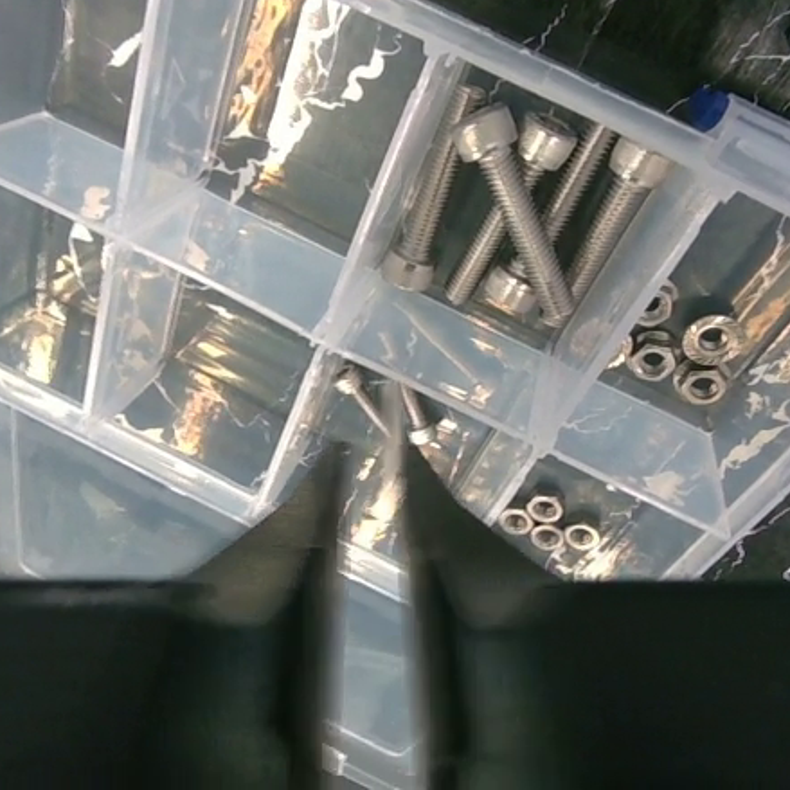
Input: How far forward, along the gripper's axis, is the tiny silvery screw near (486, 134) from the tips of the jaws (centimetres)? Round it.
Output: roughly 5 cm
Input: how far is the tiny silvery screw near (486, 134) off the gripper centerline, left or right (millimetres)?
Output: right: 23 mm
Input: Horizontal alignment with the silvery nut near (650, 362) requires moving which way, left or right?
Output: right
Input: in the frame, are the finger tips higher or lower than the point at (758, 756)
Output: higher
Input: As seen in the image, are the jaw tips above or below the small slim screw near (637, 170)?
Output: below
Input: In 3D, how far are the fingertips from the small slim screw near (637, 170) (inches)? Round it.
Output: roughly 3 in
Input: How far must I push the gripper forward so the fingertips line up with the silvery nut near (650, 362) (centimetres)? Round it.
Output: roughly 3 cm
